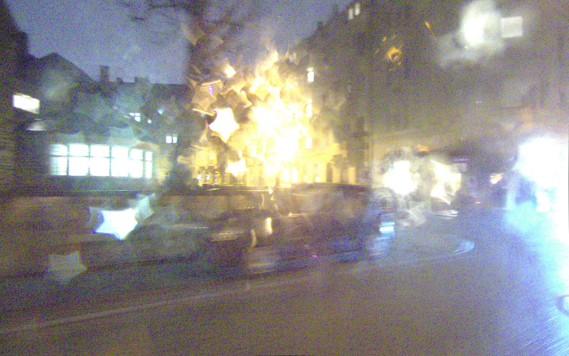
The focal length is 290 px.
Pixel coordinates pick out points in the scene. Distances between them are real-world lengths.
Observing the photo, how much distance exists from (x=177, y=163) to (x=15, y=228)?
603 cm

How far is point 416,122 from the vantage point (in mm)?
20633

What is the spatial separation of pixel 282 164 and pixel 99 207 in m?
31.9

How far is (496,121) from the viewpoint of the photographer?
15.8 metres

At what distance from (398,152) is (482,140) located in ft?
18.8

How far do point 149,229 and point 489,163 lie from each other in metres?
17.1

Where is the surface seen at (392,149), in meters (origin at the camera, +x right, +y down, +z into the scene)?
(8.01, -2.19, 22.17)

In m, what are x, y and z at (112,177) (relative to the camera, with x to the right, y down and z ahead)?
(-14.21, -0.23, 23.81)

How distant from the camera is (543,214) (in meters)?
14.5

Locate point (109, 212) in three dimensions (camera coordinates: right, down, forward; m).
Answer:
(-4.06, 0.72, 6.67)

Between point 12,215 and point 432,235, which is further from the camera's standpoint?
point 432,235

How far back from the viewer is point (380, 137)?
23633mm

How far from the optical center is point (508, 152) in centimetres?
1626

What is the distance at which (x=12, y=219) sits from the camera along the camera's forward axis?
19.2 feet

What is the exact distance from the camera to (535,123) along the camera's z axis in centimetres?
1551

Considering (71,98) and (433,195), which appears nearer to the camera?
(433,195)

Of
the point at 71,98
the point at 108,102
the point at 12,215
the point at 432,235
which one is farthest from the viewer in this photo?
the point at 108,102

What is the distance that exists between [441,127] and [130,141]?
946 inches

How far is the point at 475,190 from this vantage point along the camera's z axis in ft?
50.6

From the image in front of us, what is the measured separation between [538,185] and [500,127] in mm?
4218

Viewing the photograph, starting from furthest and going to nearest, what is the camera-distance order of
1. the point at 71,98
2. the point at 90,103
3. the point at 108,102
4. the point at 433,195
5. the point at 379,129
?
the point at 108,102 > the point at 90,103 > the point at 71,98 > the point at 379,129 > the point at 433,195

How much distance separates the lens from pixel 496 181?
1723 centimetres
